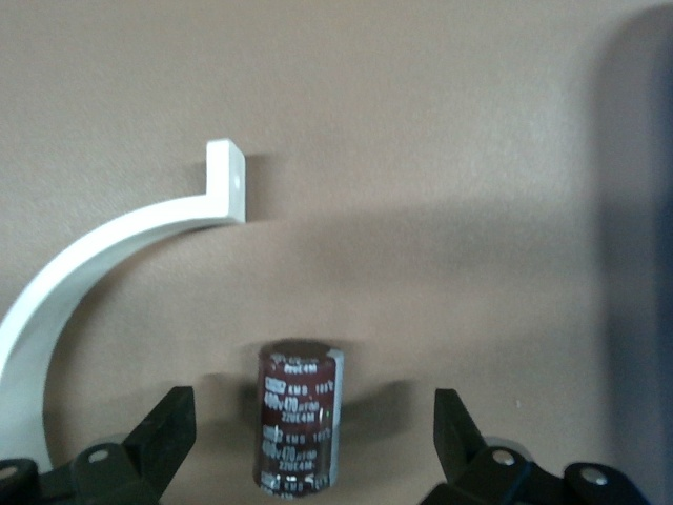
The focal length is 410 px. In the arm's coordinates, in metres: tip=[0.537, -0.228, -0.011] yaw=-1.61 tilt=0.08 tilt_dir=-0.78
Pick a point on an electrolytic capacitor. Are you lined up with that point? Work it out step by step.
Electrolytic capacitor: pixel (299, 412)
Where the gripper would land: (314, 411)
Offset right in the image ~ -0.005 m
Offset up in the image ~ 0.013 m
Image right, in the arm's axes = (cos(yaw), sin(yaw)) = (cos(-1.61), sin(-1.61)) = (-0.039, -0.999)
Image up, in the arm's axes = (-sin(yaw), cos(yaw)) = (0.999, -0.039)
Move = offset right * image right + offset up * image up = -0.005 * (-0.039, -0.999) + 0.013 * (0.999, -0.039) = (0.013, 0.004) m
Goal = tip + move = (0.537, -0.228) + (0.013, 0.004) = (0.550, -0.224) m
Length of the move = sqrt(0.013**2 + 0.004**2) = 0.014 m
Lined up (within 0.02 m)? 0.014 < 0.02, so yes
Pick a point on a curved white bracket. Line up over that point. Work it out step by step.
Curved white bracket: pixel (74, 274)
Where the gripper would land: (314, 411)
Offset right in the image ~ -0.077 m
Offset up in the image ~ 0.060 m
Image right, in the arm's axes = (cos(yaw), sin(yaw)) = (cos(-1.61), sin(-1.61)) = (-0.039, -0.999)
Image up, in the arm's axes = (-sin(yaw), cos(yaw)) = (0.999, -0.039)
Move = offset right * image right + offset up * image up = -0.077 * (-0.039, -0.999) + 0.060 * (0.999, -0.039) = (0.063, 0.075) m
Goal = tip + move = (0.537, -0.228) + (0.063, 0.075) = (0.600, -0.153) m
Length of the move = sqrt(0.063**2 + 0.075**2) = 0.098 m
Lined up already (within 0.02 m)? 0.098 >= 0.02, so no
